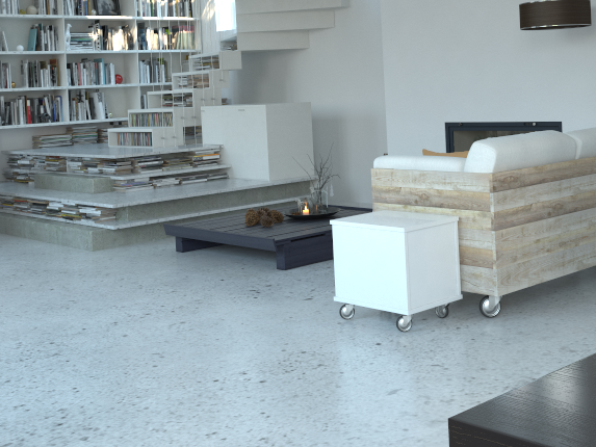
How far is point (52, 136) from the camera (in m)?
9.635
